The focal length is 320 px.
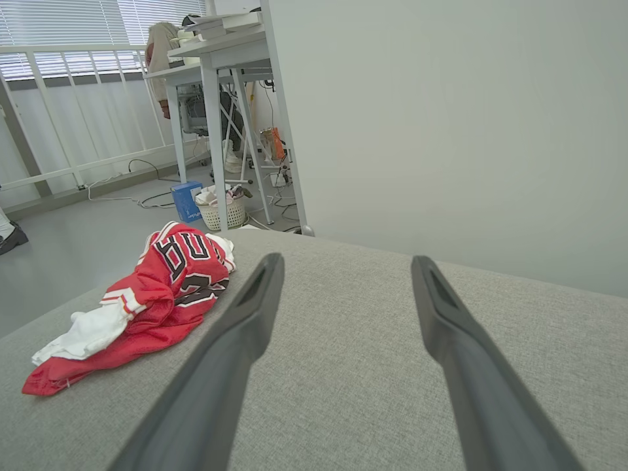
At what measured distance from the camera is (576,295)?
333 mm

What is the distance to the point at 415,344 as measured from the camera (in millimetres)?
283

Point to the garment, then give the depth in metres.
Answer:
(140, 301), 0.332 metres

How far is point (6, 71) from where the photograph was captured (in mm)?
2370

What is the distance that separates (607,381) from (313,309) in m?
0.259

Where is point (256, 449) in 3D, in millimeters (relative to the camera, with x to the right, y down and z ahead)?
(-40, 150, 226)

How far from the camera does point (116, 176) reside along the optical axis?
298.9 cm

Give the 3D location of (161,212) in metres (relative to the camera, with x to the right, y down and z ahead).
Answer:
(-1.023, -0.157, 2.220)

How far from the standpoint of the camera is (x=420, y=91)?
550 mm

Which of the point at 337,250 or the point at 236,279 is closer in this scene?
the point at 236,279

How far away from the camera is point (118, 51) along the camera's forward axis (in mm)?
2798

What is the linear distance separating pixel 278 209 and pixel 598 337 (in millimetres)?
1682

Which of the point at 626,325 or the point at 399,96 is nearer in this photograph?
the point at 626,325

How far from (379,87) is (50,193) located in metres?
3.091

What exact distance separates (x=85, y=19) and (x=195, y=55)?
2399mm

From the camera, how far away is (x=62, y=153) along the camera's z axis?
2.695m

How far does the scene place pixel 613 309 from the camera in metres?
0.296

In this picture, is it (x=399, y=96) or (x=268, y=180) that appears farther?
(x=268, y=180)
